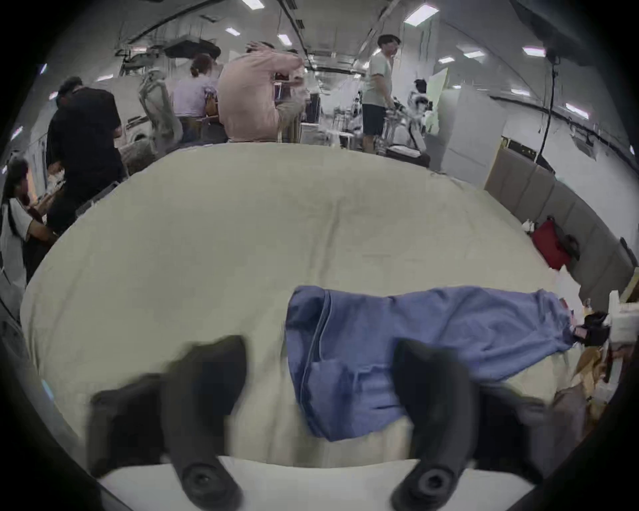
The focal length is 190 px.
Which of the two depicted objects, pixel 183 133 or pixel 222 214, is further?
pixel 183 133

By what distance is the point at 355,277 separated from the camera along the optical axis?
24.5cm

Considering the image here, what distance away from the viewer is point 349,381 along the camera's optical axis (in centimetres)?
14.1

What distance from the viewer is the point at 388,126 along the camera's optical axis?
308.6 cm

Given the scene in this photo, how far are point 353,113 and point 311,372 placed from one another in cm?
402.7

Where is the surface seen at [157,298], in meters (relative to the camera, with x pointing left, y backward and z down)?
(0.200, -0.174, 0.053)

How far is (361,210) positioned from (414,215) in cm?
14.0

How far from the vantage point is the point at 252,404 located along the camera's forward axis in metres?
0.123

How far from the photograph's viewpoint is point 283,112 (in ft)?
3.505

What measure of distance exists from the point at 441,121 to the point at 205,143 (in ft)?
11.680

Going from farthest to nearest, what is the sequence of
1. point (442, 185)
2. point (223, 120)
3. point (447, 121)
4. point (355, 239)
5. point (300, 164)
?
point (447, 121) > point (223, 120) > point (442, 185) > point (300, 164) > point (355, 239)

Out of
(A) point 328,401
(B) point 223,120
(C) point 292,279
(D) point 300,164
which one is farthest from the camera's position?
(B) point 223,120

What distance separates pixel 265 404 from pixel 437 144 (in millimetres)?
3818

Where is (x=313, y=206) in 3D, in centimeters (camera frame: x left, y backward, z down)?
(1.2, -36.7, -9.8)

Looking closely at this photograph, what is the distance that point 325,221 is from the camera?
1.090ft

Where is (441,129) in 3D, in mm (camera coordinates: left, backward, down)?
(-2108, -2370, -2204)

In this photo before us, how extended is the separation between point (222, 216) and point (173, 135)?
1.412m

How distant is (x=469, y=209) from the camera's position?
543mm

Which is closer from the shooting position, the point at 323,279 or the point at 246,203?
the point at 323,279

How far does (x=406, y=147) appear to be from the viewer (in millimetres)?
2467

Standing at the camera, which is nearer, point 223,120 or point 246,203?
point 246,203

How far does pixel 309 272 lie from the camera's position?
0.240m

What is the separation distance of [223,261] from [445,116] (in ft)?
12.535
